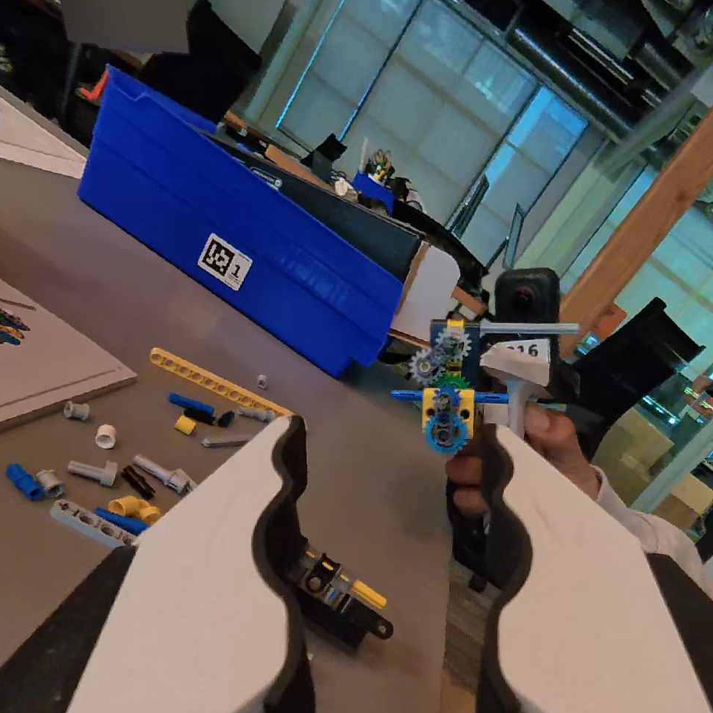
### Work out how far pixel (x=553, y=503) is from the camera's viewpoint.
Approx. 0.097m

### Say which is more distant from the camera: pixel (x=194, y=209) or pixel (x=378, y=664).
Pixel (x=194, y=209)

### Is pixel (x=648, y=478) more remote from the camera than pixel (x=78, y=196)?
Yep

